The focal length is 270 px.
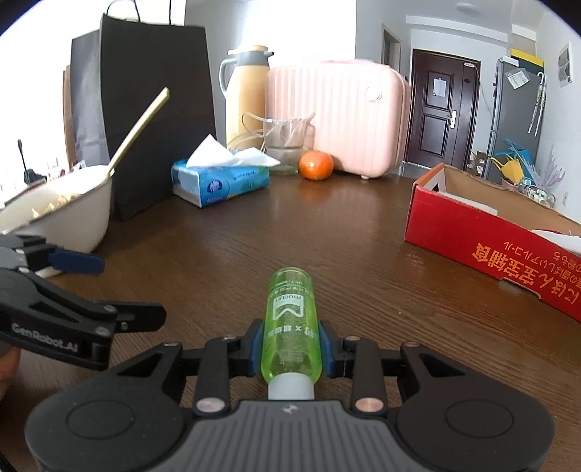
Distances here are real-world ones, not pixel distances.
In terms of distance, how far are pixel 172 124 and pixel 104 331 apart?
15.73 inches

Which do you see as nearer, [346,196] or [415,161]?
[346,196]

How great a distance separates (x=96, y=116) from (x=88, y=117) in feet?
0.110

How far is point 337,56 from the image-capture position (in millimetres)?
2134

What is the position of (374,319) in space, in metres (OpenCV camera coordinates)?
(0.065, 0.044, 0.201)

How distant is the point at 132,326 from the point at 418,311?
21.1 centimetres

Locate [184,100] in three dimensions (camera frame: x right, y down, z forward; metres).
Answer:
(-0.187, -0.282, 0.382)

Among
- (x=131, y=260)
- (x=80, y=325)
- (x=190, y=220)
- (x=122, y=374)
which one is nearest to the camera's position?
(x=122, y=374)

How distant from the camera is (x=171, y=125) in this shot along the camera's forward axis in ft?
1.225

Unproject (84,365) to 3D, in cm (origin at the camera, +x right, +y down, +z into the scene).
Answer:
(-8.9, 4.4, 8.4)

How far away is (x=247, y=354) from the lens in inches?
3.70

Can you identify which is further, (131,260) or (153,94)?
(153,94)

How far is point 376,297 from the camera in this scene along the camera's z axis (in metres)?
0.222

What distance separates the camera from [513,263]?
22.0 cm

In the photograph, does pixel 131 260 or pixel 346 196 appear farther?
pixel 346 196

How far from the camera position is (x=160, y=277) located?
0.776 feet

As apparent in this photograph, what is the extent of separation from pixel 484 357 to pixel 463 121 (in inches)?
184.74

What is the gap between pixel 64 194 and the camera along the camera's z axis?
0.905 feet

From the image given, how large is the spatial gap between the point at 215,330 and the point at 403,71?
461.5cm

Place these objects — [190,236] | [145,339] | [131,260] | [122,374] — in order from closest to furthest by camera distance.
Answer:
[122,374] < [145,339] < [131,260] < [190,236]

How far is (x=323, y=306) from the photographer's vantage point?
213 mm

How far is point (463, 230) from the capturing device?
24.8 centimetres

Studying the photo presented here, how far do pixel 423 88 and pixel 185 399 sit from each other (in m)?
4.965
